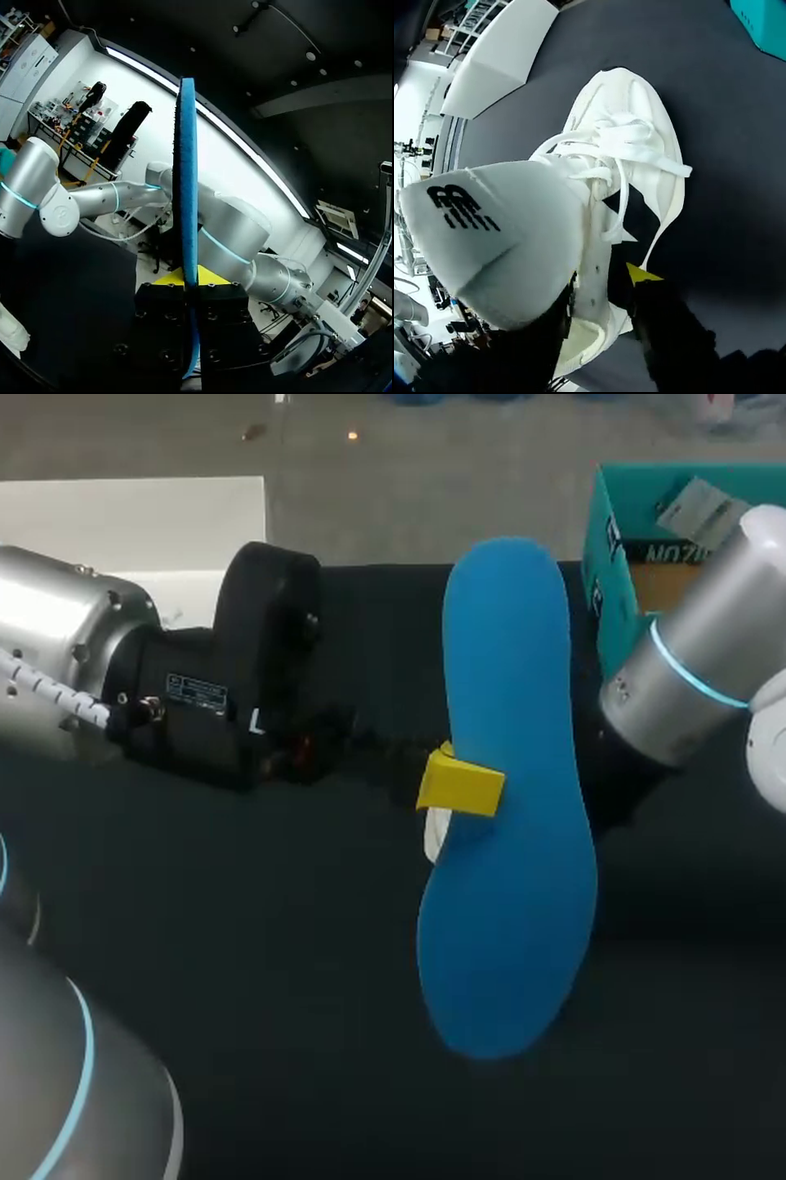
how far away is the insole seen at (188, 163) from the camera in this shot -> Maybe 0.07 metres.
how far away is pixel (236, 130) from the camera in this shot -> Maybe 2.98 metres.
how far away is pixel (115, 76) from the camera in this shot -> Maybe 2.51 metres.
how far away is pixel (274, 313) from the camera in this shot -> Maybe 3.06 metres.
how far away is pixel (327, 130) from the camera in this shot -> Maybe 2.06 metres.
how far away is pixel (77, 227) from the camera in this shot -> Maybe 0.74 metres.
